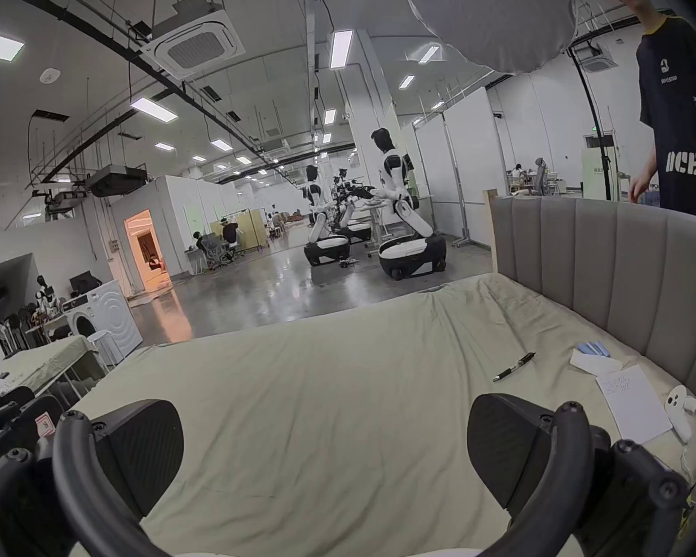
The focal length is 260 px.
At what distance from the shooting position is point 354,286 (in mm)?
2842

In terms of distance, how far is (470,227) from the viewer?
316.7 centimetres

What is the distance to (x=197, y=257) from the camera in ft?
21.398

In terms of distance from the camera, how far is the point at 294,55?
4799mm

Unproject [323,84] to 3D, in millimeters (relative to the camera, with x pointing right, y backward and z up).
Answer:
(-549, -5889, 5502)

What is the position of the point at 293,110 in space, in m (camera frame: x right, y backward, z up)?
(-1.704, -7.298, 5.679)

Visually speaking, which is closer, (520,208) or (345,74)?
(520,208)

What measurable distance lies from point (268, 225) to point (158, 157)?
15.507ft

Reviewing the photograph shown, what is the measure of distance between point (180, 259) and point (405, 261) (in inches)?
260.31

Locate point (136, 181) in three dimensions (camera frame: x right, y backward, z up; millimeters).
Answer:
(-5851, -5160, 2762)

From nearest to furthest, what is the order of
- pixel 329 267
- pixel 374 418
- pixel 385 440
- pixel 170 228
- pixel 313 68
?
1. pixel 385 440
2. pixel 374 418
3. pixel 329 267
4. pixel 313 68
5. pixel 170 228

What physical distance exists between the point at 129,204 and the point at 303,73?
6417 millimetres

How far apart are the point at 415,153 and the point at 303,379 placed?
4.352 m

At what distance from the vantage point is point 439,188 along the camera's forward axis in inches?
145.08

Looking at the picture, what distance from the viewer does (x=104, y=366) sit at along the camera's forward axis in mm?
1438

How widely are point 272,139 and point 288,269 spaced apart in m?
5.800

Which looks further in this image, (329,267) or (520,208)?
(329,267)

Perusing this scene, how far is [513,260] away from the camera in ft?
3.045

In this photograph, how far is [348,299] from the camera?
2532 mm

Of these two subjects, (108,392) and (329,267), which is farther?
(329,267)

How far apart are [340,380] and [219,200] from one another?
331.01 inches

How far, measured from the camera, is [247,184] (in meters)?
7.505

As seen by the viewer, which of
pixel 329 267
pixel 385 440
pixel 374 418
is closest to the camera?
pixel 385 440
